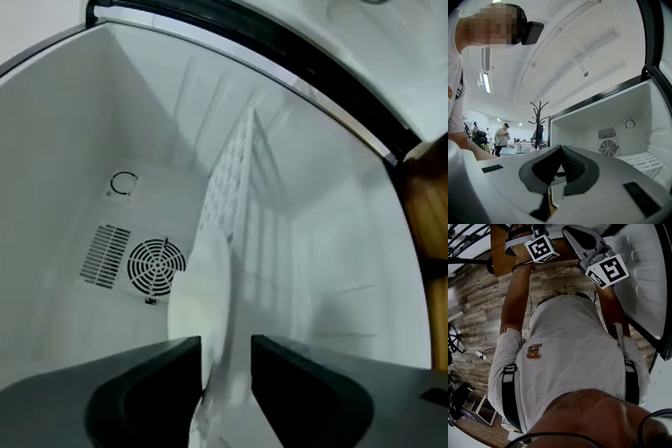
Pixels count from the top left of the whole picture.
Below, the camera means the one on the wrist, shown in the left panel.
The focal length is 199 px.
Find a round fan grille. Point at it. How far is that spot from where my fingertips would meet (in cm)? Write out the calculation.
Where the fingertips would meet: at (238, 334), depth ≈ 11.0 cm
Round fan grille: at (155, 265), depth ≈ 27.7 cm
Forward = object depth − fingertip depth = 27.7 − 11.0 = 16.7 cm
Right of the fingertips ≈ -10.7 cm
Down from the fingertips ≈ -2.1 cm
Total distance = √(forward² + right² + down²) = √(16.7² + (-10.7)² + (-2.1)²) = 19.9 cm
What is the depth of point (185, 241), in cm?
30.4
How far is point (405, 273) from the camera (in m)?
0.202
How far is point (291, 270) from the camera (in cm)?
37.3
